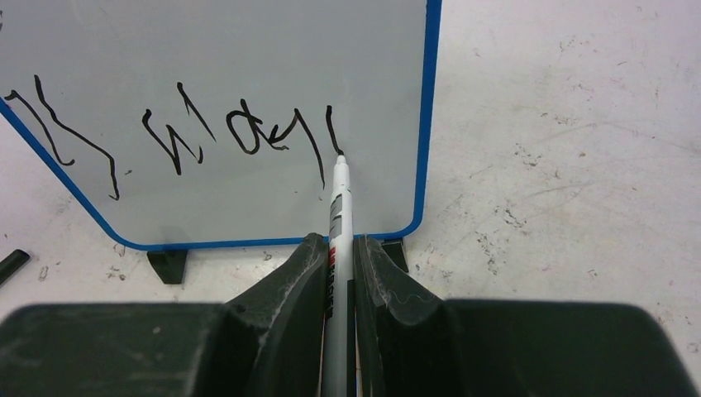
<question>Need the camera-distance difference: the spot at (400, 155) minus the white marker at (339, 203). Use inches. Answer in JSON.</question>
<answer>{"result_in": 1.5}</answer>
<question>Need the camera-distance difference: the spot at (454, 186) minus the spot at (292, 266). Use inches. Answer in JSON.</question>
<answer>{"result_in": 6.9}</answer>
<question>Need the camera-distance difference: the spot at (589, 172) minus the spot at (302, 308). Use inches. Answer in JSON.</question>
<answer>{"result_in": 7.9}</answer>
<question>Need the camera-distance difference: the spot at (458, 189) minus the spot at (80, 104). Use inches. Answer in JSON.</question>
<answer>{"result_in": 4.0}</answer>
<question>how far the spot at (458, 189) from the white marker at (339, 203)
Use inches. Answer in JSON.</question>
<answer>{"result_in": 5.9}</answer>
